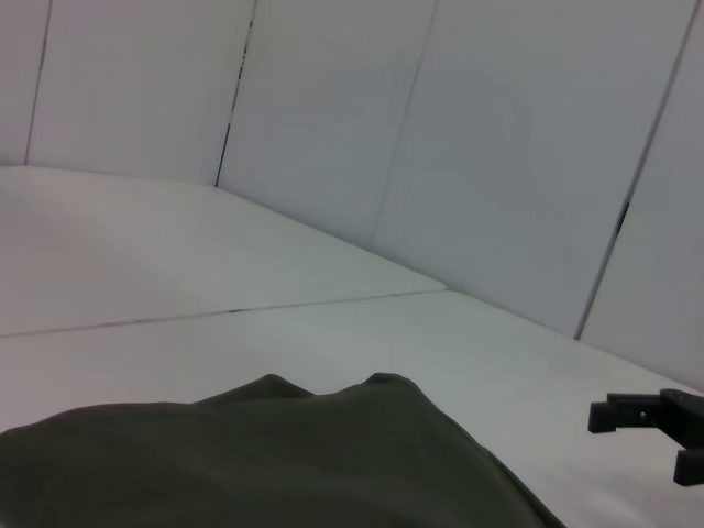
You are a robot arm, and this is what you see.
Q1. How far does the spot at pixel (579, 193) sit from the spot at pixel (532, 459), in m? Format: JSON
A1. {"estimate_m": 0.479}

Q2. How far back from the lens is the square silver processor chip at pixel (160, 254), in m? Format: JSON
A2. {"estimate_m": null}

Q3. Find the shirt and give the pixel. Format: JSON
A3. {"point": [264, 457]}

